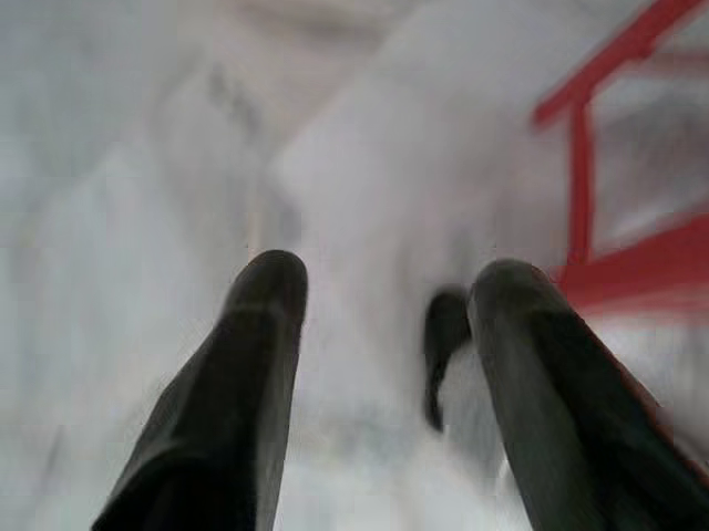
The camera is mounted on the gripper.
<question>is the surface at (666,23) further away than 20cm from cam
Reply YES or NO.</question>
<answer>YES</answer>
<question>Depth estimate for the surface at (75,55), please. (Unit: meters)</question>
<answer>0.853m</answer>
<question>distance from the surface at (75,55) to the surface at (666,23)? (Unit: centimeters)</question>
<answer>94.6cm</answer>
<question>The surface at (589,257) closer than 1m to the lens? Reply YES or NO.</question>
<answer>YES</answer>
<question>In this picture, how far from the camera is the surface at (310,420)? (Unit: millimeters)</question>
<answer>637mm</answer>
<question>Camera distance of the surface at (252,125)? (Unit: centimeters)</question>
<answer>72.2cm</answer>
